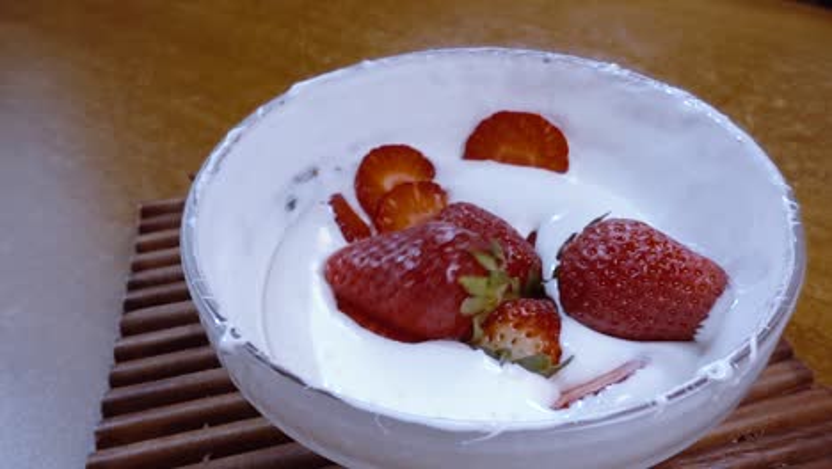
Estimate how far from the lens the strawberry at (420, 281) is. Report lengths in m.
0.346m
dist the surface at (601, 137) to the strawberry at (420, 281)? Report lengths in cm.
9.9cm
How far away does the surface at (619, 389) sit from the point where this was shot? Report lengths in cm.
34.0cm
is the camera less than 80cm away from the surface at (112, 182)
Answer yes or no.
yes
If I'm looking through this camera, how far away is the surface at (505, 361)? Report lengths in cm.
34.5cm
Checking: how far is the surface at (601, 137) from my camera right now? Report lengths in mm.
422mm
